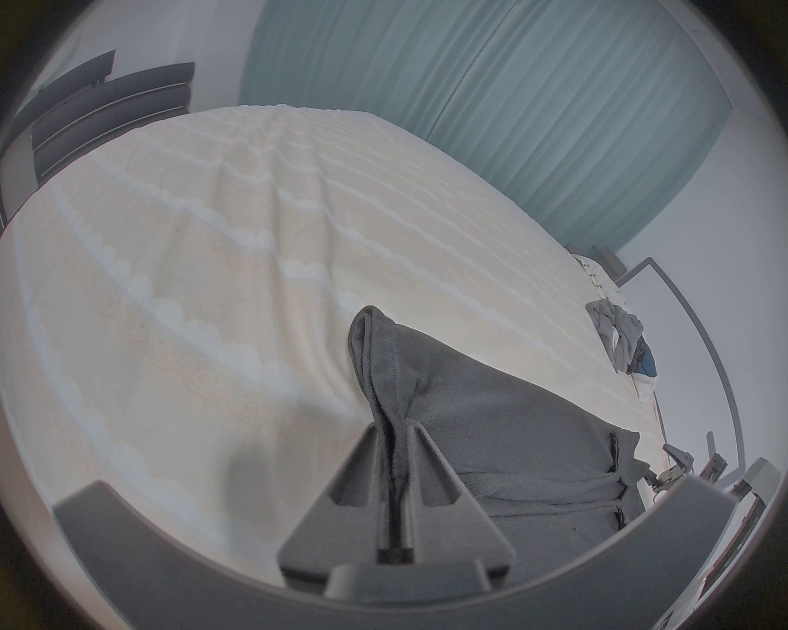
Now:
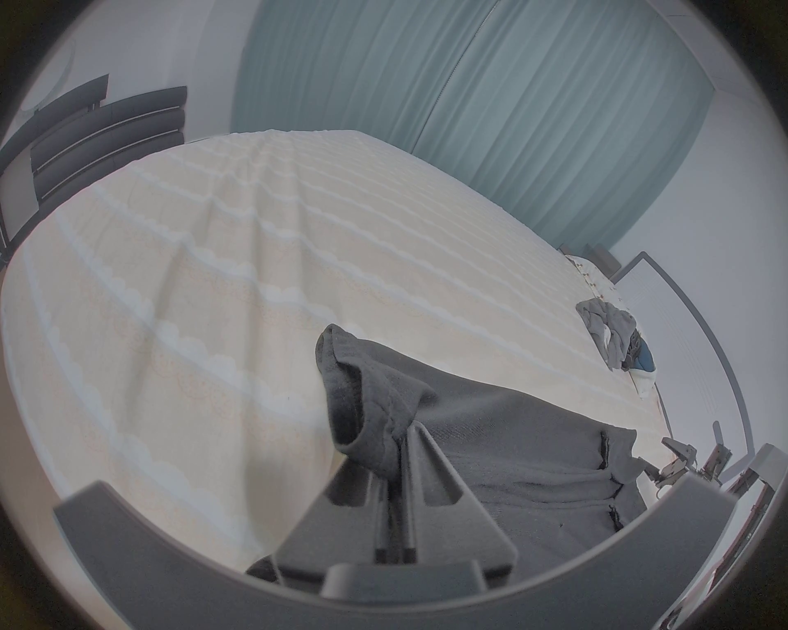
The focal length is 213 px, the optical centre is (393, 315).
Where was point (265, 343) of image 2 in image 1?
[287, 327]
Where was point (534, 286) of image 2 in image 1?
[549, 282]
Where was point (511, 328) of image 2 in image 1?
[534, 323]
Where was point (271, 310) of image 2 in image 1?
[293, 288]
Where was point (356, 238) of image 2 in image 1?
[381, 217]
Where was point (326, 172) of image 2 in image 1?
[344, 148]
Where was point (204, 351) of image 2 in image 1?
[210, 334]
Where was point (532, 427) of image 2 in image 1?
[557, 425]
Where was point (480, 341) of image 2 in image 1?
[508, 335]
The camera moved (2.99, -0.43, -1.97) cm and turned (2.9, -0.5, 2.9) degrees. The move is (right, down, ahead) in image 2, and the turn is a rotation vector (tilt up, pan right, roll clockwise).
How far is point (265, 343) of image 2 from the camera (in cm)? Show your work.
In image 1: (287, 327)
Lens distortion: too large to triangulate
Estimated depth ≈ 13.5 cm
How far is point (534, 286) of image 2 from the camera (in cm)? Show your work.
In image 1: (549, 282)
Lens distortion: too large to triangulate
Estimated depth ≈ 44.5 cm
